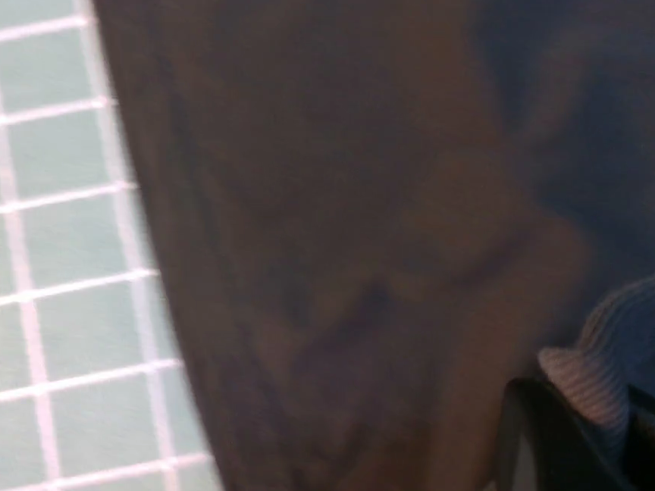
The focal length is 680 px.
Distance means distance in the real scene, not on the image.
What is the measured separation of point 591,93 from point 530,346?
10.8 centimetres

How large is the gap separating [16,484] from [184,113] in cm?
17.2

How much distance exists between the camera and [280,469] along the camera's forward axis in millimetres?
270

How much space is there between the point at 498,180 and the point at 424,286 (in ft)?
0.174

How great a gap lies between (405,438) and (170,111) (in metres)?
0.169

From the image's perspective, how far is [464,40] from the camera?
0.294 metres

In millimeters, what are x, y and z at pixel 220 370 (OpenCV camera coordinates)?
(-44, 51, 278)

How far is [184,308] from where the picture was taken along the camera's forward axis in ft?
0.937

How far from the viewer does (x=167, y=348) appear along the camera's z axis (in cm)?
28.7

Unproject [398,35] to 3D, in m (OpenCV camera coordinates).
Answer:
(0.030, -0.089, 0.295)

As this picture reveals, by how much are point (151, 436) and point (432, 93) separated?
7.29 inches

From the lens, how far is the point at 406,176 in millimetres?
285

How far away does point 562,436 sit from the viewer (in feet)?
0.321

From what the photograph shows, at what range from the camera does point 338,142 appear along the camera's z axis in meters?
0.288

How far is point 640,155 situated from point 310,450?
179 mm

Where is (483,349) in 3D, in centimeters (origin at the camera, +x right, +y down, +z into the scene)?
(6.1, 4.1, 27.1)

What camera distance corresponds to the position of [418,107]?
28.9 centimetres

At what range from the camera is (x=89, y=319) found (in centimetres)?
29.0
